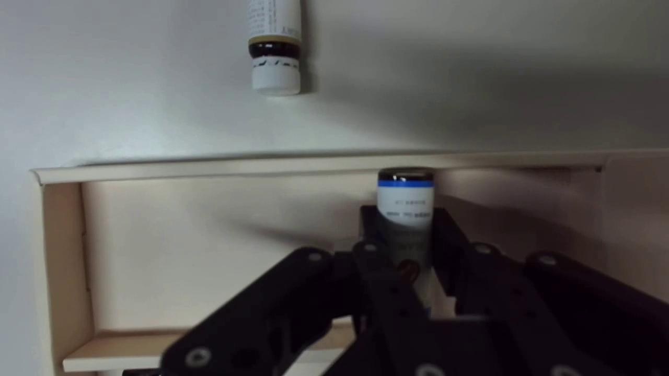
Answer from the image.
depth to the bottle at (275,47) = 16 centimeters
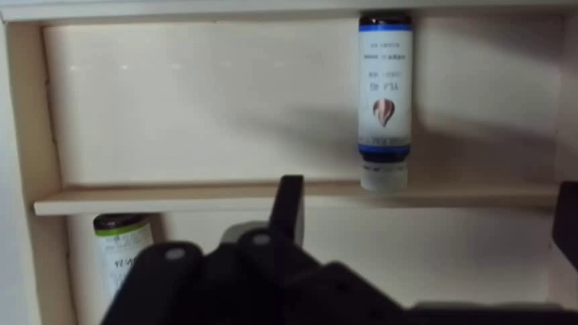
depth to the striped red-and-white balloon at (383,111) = 21 centimeters
